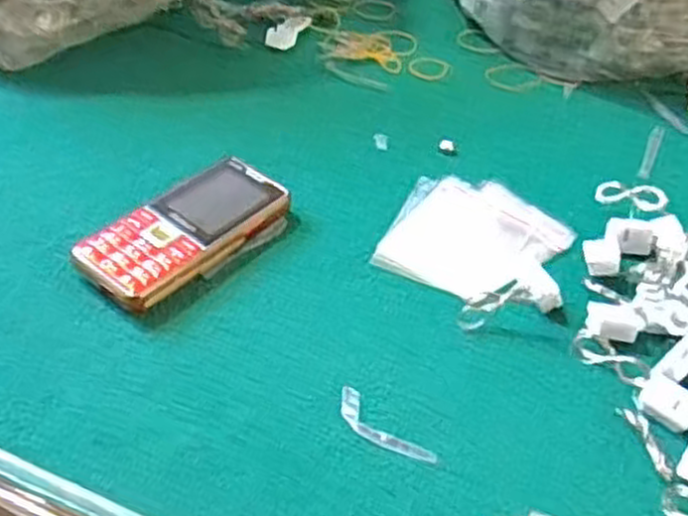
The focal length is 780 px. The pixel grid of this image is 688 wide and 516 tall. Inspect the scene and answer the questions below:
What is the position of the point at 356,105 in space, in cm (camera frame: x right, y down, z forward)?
(1.0, -11.3, 58.2)

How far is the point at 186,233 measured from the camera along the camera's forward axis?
0.444 meters

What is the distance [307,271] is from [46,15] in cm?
28.8

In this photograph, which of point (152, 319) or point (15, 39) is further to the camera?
point (15, 39)

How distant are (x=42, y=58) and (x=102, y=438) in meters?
0.334

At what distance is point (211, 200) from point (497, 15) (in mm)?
310

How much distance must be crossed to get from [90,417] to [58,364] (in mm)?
39

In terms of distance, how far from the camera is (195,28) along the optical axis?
0.633 metres

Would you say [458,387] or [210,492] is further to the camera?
[458,387]

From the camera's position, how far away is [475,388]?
1.333 ft

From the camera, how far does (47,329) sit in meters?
0.413

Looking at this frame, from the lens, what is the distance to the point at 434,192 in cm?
51.4

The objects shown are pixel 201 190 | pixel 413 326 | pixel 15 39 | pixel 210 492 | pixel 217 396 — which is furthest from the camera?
pixel 15 39

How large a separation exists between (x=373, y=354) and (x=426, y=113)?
0.763 feet

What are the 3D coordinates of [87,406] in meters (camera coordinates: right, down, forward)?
(-0.125, 0.072, 0.381)

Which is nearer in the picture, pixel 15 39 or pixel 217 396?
pixel 217 396

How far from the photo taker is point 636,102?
24.01 inches

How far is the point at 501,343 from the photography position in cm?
42.8

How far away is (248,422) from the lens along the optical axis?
0.382m

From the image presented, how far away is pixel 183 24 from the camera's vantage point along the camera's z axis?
0.633 metres

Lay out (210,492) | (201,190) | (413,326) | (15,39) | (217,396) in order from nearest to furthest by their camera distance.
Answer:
(210,492) < (217,396) < (413,326) < (201,190) < (15,39)

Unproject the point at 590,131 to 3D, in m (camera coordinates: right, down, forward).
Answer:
(0.182, -0.093, 0.578)

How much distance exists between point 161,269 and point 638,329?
26.4cm
